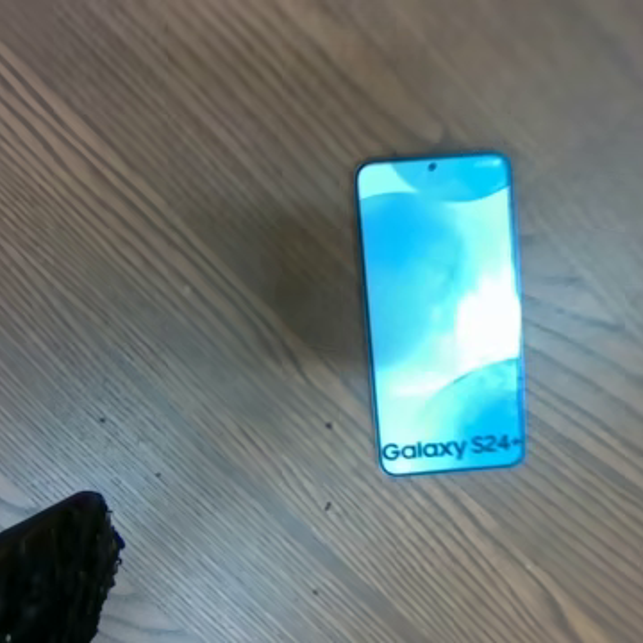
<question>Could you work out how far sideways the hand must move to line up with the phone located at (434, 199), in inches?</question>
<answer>0.7in right</answer>
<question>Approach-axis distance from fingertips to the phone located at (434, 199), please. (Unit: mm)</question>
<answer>204mm</answer>
